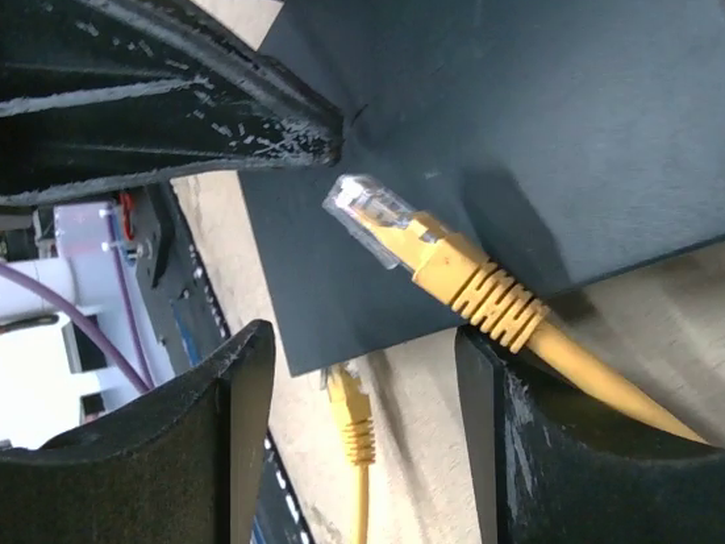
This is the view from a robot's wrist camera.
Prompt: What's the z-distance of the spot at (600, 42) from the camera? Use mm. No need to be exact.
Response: 81 mm, roughly.

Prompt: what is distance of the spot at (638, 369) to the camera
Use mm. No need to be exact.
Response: Close to 113 mm.

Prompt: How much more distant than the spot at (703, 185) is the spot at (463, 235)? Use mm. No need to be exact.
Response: Roughly 34 mm.

